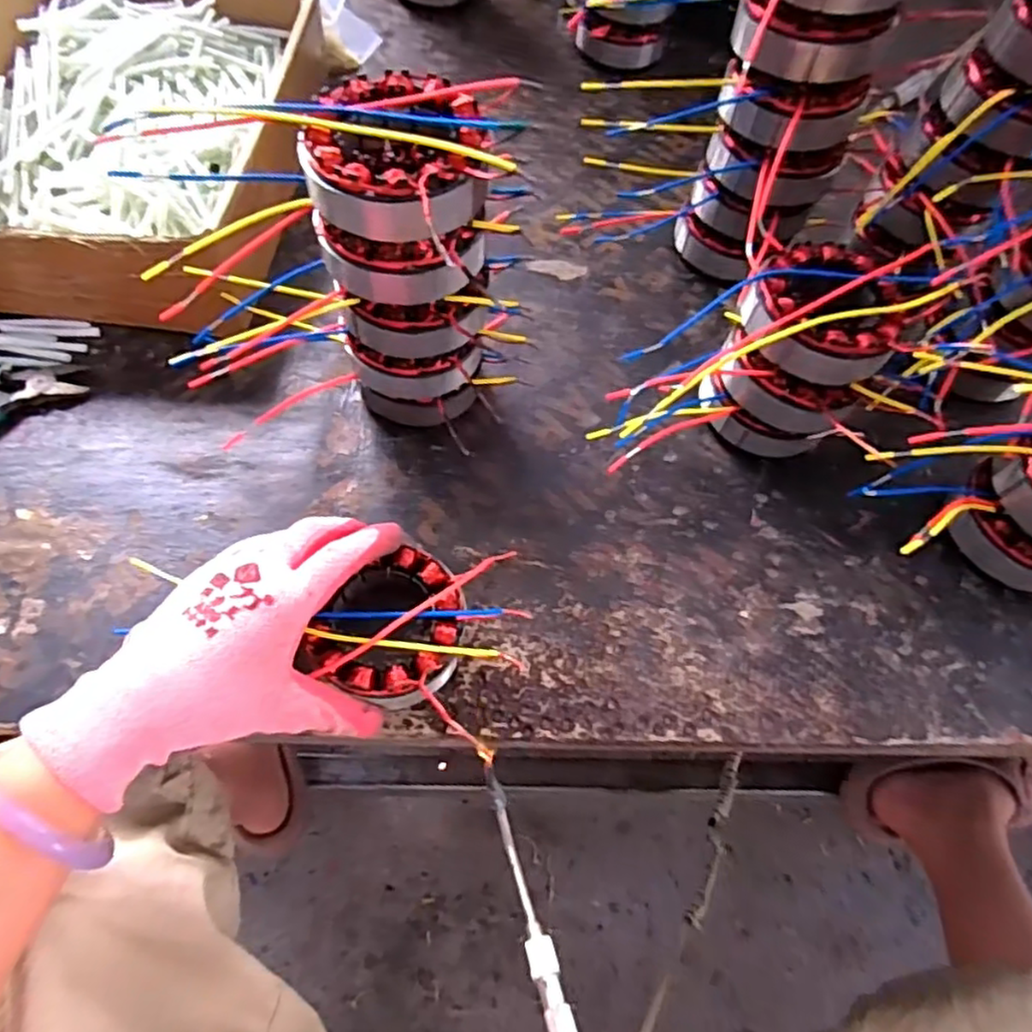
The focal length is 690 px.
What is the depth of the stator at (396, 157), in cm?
32.4
